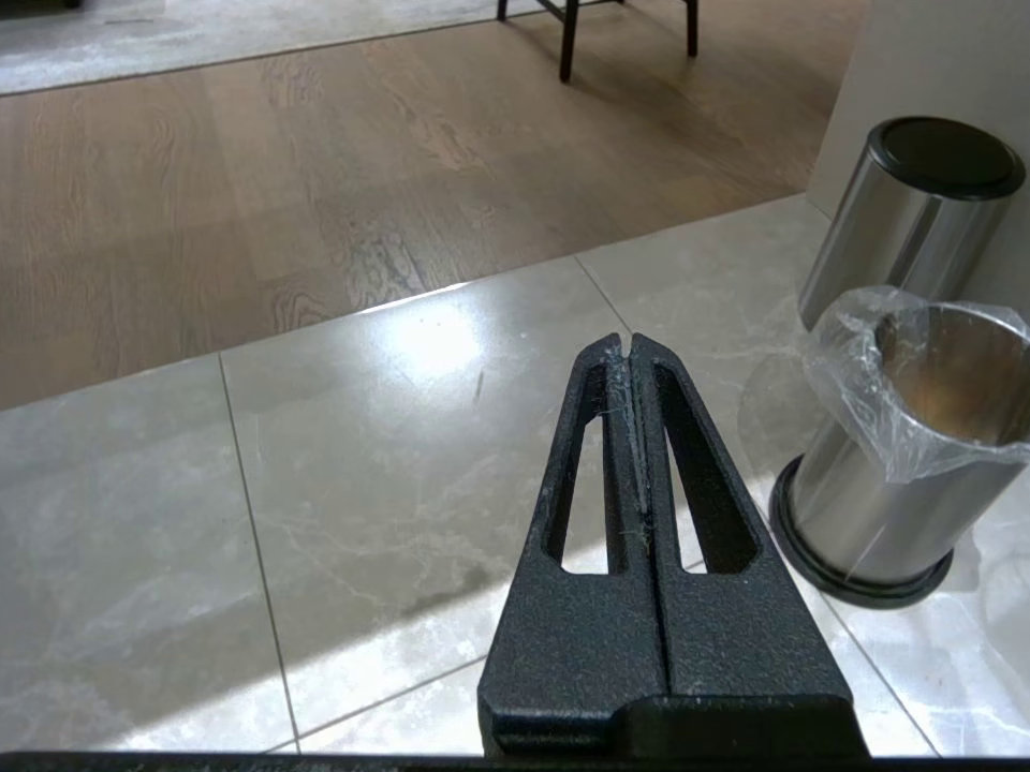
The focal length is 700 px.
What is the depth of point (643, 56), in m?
1.843
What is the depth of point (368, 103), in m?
1.628
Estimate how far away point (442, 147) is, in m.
1.510
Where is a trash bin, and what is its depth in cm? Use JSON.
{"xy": [935, 382], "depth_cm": 79.7}
